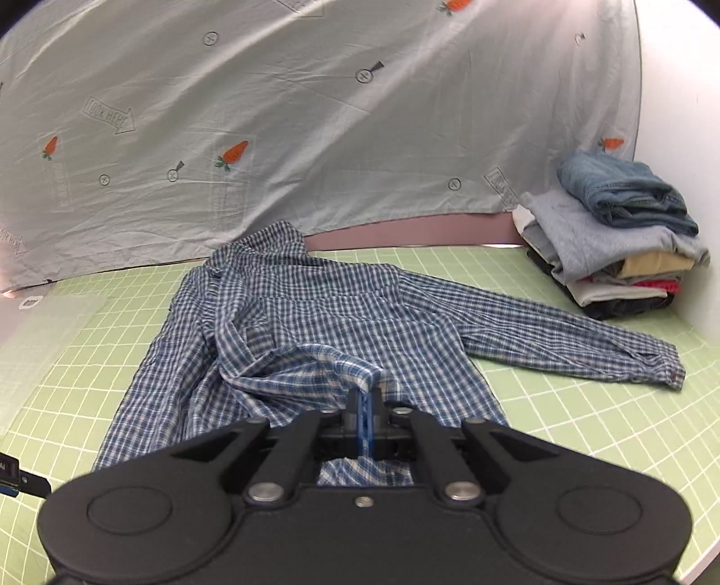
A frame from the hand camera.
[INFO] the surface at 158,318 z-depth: 44.1 cm
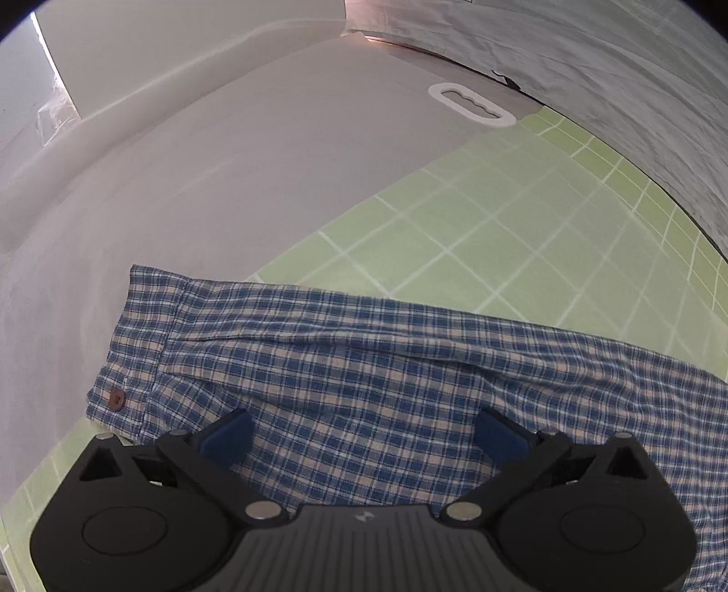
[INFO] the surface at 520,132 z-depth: 24.7 cm
